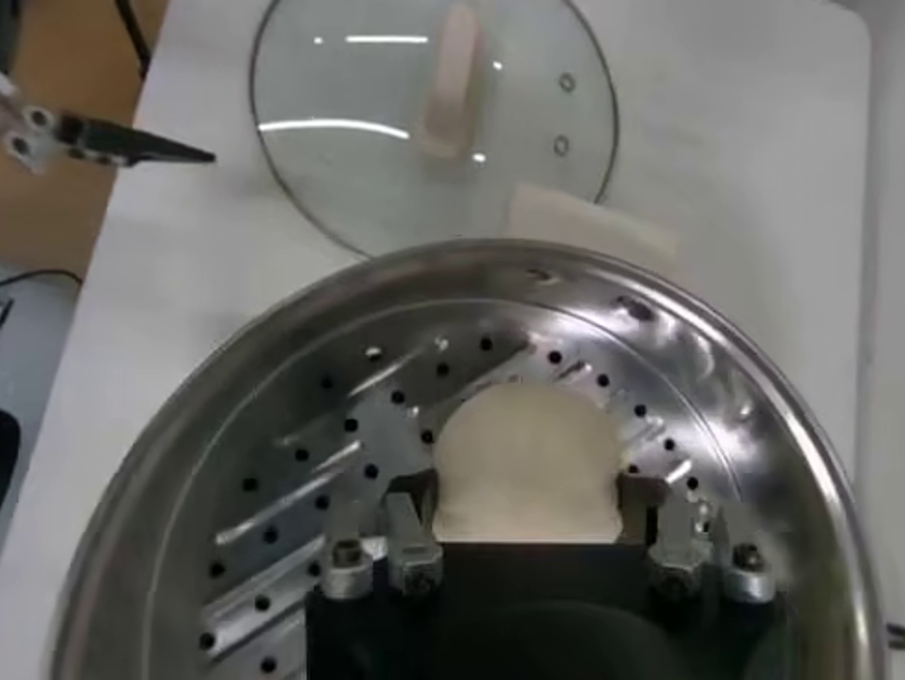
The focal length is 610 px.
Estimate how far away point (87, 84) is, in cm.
106.8
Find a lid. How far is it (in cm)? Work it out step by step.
Location: (346, 58)
Opposite edges: (259, 127), (615, 127)
Apparent span = 615 - 259 = 356 px
Real span ≈ 27.1 cm
Distance = focal length × real span / apparent span = 610 × 27.1 / 356 = 46.4 cm
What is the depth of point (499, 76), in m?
0.475
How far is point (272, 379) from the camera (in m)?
0.264
